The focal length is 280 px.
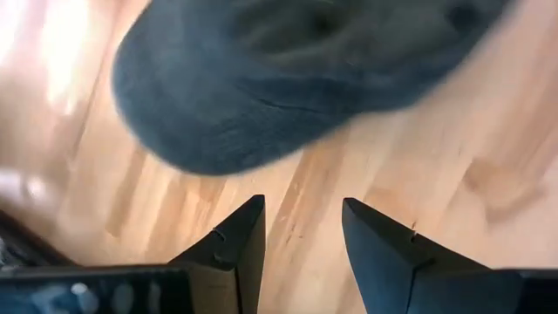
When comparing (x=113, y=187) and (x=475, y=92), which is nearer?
(x=475, y=92)

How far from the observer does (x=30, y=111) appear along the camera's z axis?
0.256 m

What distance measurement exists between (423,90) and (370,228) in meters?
0.130

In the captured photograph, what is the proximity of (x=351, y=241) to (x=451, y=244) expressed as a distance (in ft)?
0.391

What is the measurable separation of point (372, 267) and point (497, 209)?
5.39 inches

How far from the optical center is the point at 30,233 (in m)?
0.266

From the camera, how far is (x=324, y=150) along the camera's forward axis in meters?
0.192

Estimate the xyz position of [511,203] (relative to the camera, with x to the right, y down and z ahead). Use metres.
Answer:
(0.137, 0.026, 0.166)

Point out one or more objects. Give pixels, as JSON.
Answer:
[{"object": "cap", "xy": [261, 78]}]

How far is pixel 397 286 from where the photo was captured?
6.7 cm

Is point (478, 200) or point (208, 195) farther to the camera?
point (208, 195)

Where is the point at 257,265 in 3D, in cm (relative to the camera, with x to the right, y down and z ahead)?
(-0.7, 3.3, 8.7)

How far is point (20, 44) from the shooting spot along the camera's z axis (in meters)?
0.254

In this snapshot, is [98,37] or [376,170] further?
[98,37]

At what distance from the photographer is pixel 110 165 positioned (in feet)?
0.779

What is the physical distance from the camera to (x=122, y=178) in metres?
0.235

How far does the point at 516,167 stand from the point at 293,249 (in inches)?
5.83

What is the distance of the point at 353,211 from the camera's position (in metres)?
0.091
